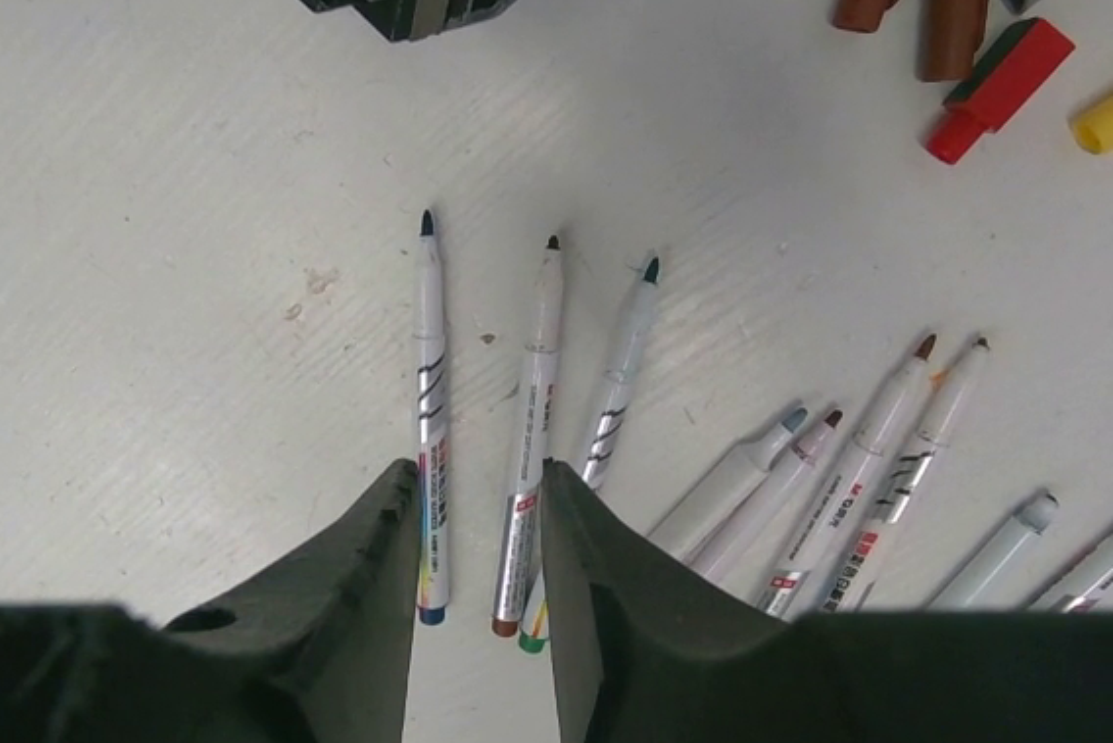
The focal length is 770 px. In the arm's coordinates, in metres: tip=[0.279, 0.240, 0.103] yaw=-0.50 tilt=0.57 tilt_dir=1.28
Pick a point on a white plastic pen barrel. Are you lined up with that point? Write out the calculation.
White plastic pen barrel: pixel (432, 322)
Going straight down, the gripper lands at: (519, 359)
Offset right in the picture ≈ -0.026 m
Offset up in the picture ≈ 0.011 m
Picture right, in the arm's axes = (cos(yaw), sin(yaw)) = (cos(-0.50), sin(-0.50)) = (0.878, -0.479)
Picture up, in the arm's axes = (-sin(yaw), cos(yaw)) = (0.479, 0.878)
Move = offset right * picture right + offset up * picture up = -0.026 * (0.878, -0.479) + 0.011 * (0.479, 0.878) = (-0.018, 0.022) m
New position = tip + move = (0.279, 0.240) + (-0.018, 0.022) = (0.261, 0.262) m
Length of the move = sqrt((-0.018)^2 + 0.022^2) = 0.028 m
Lined up (within 0.02 m)? 0.028 >= 0.02, so no
